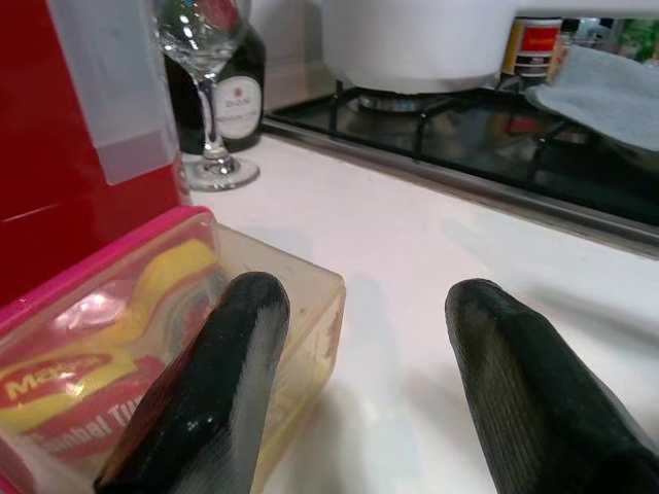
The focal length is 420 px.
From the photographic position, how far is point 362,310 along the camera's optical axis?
0.21 m

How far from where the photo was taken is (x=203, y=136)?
0.34m

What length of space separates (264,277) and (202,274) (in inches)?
2.30

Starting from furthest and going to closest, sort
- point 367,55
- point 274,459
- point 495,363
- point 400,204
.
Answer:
point 367,55 > point 400,204 > point 274,459 > point 495,363

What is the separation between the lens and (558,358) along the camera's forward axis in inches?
2.54

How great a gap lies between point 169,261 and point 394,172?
0.24 metres

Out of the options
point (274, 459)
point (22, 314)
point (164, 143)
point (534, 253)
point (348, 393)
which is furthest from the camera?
point (534, 253)

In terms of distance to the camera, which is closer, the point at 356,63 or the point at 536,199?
the point at 536,199

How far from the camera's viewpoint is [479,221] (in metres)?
0.28

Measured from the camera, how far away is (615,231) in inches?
10.22

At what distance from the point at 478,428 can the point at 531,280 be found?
0.17m

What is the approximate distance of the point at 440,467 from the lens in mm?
141

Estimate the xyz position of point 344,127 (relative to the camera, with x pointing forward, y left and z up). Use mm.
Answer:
(413, -14, 120)

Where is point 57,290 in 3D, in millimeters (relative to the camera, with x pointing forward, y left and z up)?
(133, 89, -14)

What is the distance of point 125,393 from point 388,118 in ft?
1.24

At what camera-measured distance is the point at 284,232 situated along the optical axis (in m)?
0.28

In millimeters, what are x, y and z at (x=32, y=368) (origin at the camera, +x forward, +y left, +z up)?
(112, 81, -33)

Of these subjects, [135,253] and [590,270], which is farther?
[590,270]

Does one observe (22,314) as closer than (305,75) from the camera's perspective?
Yes

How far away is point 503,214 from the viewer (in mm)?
292

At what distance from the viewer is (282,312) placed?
0.10m

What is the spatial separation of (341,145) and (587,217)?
0.21 metres

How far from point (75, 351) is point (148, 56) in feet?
0.48
